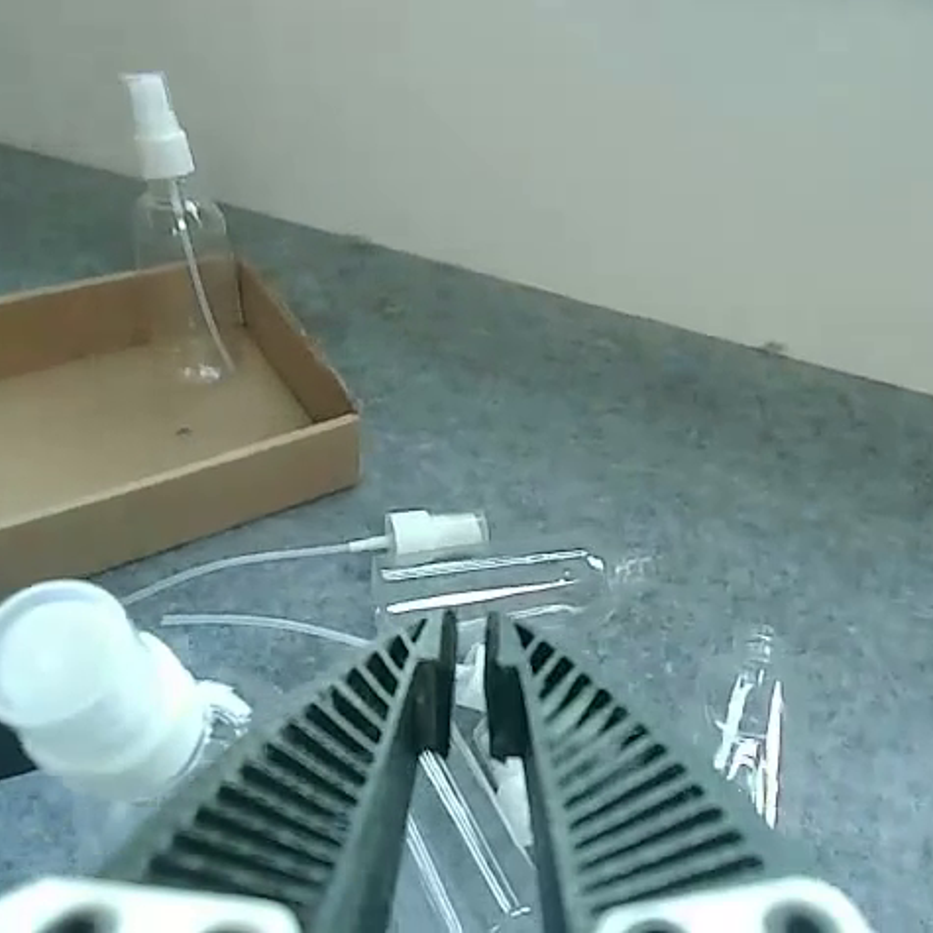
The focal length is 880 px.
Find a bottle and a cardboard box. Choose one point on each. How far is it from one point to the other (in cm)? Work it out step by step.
Bottle: pixel (177, 224), depth ≈ 39.5 cm
Cardboard box: pixel (81, 462), depth ≈ 40.2 cm
Gap in the image plane ≈ 11.5 cm
Depth gap = 40.2 − 39.5 = 0.7 cm
Distance = √(gap in the image plane² + depth gap²) = √(11.5² + 0.7²) = 11.5 cm
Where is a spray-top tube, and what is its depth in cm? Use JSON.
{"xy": [160, 136], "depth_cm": 37.1}
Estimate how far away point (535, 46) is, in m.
0.463
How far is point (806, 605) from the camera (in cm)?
38.6
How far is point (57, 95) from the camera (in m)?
0.585
